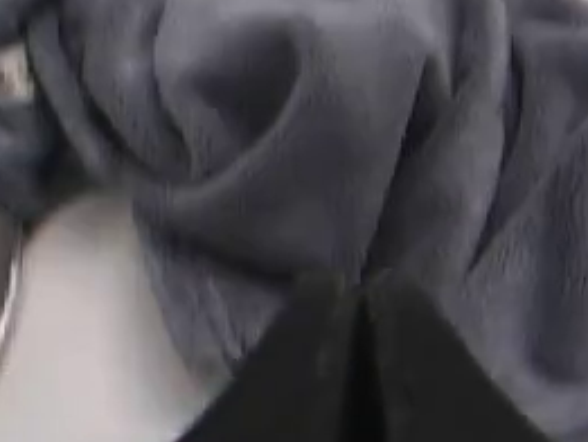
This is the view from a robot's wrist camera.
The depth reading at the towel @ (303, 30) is 36 centimetres.
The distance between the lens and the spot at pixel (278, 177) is 37 centimetres.
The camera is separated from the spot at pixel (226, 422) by 9 centimetres.
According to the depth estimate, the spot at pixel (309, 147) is 36 centimetres from the camera.
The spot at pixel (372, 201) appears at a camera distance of 37 centimetres.
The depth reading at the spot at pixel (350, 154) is 36 centimetres.
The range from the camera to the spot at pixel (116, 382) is 42 centimetres.
